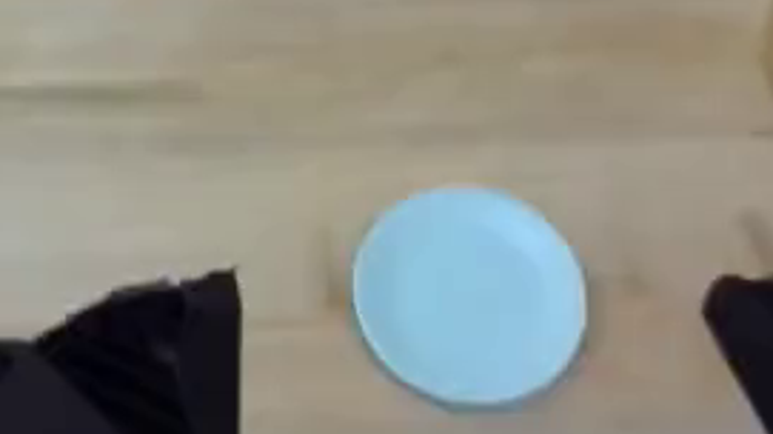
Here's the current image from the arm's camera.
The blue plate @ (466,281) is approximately 11.2 cm in width.
